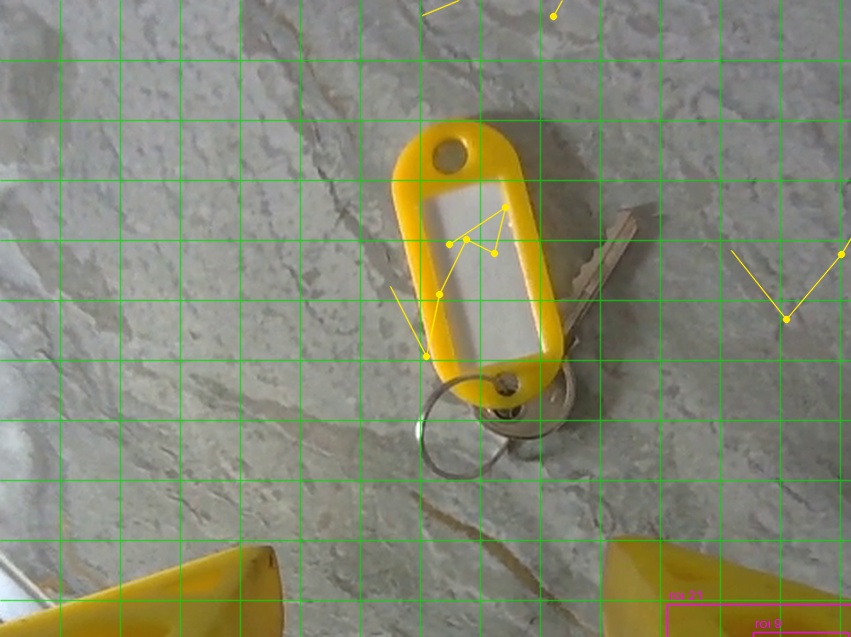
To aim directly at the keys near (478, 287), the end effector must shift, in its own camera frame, up.
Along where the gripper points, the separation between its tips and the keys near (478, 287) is 4 centimetres.
